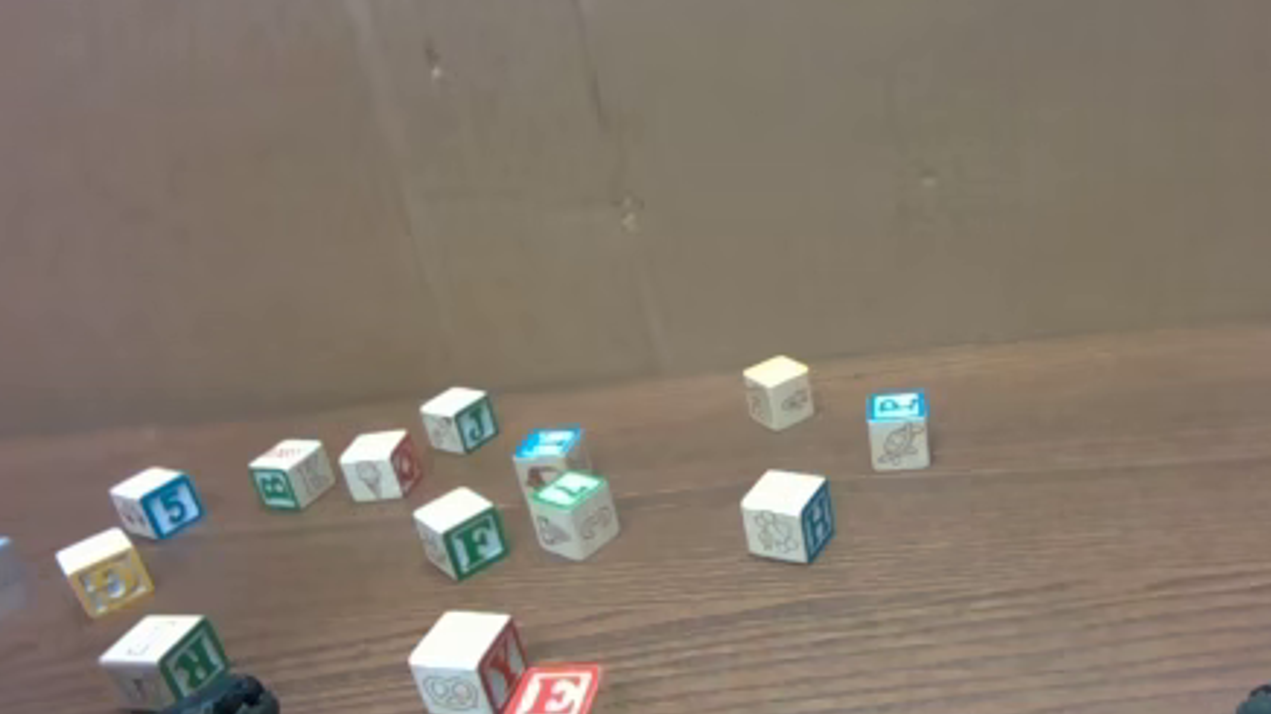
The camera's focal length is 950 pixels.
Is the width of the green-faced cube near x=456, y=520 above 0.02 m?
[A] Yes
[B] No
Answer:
[A]
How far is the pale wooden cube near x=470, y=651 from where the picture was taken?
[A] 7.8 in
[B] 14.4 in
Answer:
[B]
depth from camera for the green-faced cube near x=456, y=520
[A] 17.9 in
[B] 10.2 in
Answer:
[A]
